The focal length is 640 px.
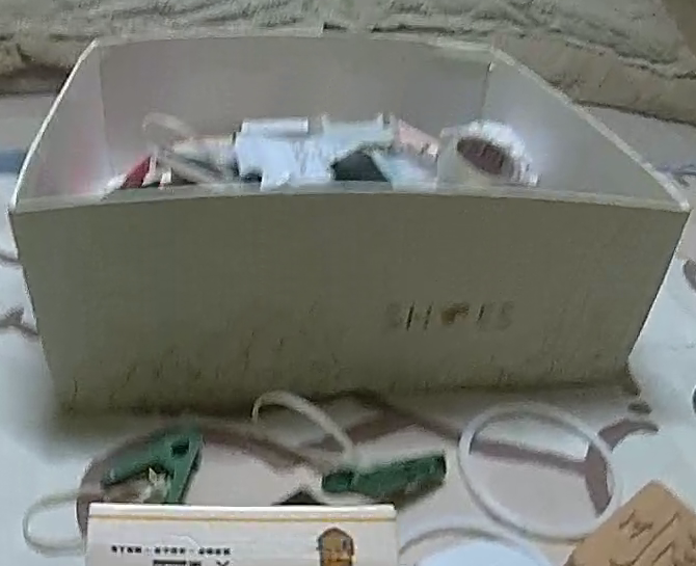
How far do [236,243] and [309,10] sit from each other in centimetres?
66.5

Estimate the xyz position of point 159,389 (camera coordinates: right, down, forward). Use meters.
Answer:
(-0.085, 0.048, 0.278)

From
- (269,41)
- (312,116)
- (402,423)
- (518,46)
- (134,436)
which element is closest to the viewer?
(134,436)

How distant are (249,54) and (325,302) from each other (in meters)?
0.261

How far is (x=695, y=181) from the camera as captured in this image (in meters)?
0.578

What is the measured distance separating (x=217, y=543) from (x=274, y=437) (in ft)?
0.587

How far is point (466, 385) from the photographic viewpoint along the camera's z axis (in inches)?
12.38

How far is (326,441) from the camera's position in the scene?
275 millimetres

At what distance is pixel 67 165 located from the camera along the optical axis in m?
0.317

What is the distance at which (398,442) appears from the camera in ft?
0.918

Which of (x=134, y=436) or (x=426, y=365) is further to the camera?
(x=426, y=365)

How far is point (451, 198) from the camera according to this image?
0.249m

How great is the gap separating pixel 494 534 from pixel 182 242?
0.168m

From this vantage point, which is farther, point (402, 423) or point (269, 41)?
point (269, 41)

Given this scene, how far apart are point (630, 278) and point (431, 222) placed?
115 millimetres

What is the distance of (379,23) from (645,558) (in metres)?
0.762

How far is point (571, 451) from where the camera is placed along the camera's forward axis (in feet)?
0.945

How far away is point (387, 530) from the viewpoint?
0.345 feet

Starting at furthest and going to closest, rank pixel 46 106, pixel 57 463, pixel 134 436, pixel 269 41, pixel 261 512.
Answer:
pixel 46 106 > pixel 269 41 > pixel 134 436 > pixel 57 463 > pixel 261 512

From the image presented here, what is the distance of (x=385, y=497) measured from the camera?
0.816 ft

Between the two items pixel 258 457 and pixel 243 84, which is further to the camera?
pixel 243 84

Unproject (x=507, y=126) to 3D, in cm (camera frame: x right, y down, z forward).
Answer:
(12.2, -12.2, 46.8)

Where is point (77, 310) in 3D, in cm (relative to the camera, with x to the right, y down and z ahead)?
(-11.0, 0.8, 24.5)
